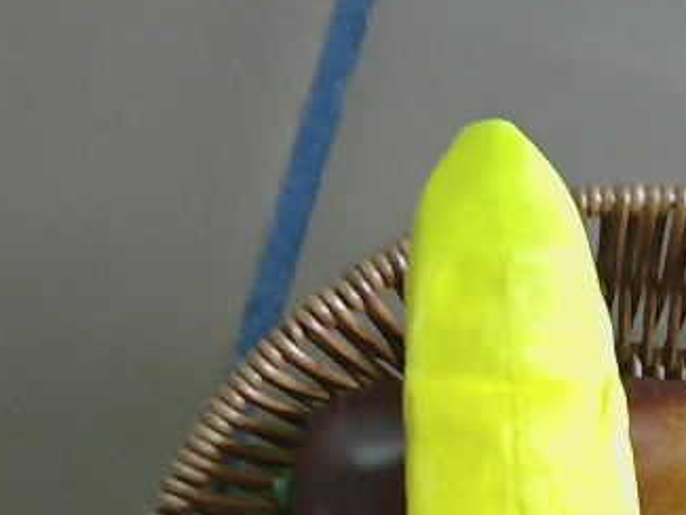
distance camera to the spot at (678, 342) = 0.233 meters.
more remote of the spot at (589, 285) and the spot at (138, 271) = The spot at (138, 271).
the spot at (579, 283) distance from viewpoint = 0.130 meters.
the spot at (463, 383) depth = 0.125 meters.
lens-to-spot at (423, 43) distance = 0.270 meters.
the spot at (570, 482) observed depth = 0.117 meters.
